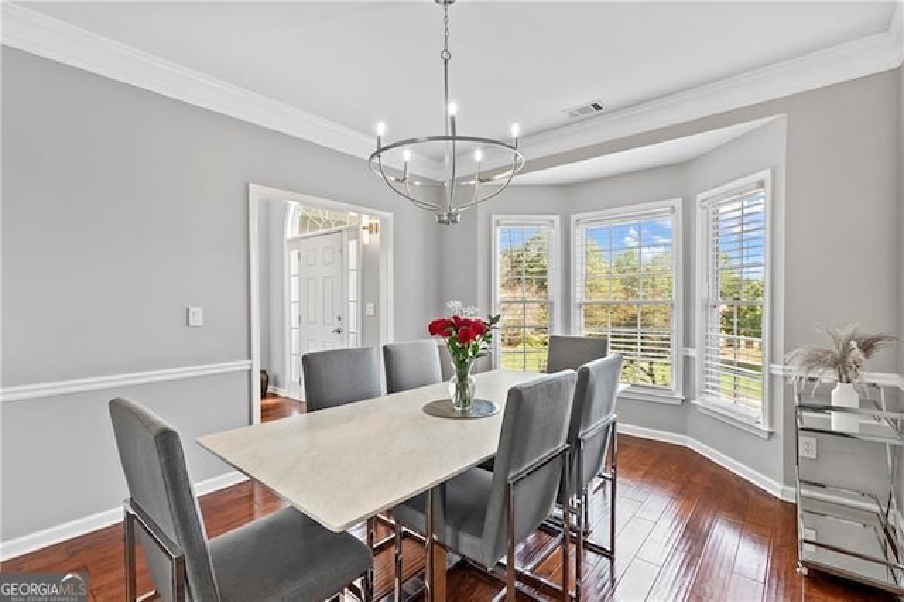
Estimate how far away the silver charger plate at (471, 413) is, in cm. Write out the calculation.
Edge pixels: (422, 408), (497, 408)
True size: about 37.2 cm
Size in the image = 497 - 422 = 75 px
Focal length: about 430 px
Distance from the camera = focal length * true size / size in the image = 430 * 37.2 / 75 = 213.3 cm
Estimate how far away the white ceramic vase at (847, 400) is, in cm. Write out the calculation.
Edge pixels: (845, 382), (845, 432)
True size: about 25.0 cm
Size in the image = 432 - 382 = 50 px
Distance from the camera = focal length * true size / size in the image = 430 * 25.0 / 50 = 215.0 cm
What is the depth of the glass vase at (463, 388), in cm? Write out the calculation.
Edge pixels: (463, 362), (462, 415)
True size: about 25.9 cm
Size in the image = sqrt((463 - 462)^2 + (415 - 362)^2) = 53 px
Distance from the camera = focal length * true size / size in the image = 430 * 25.9 / 53 = 210.1 cm
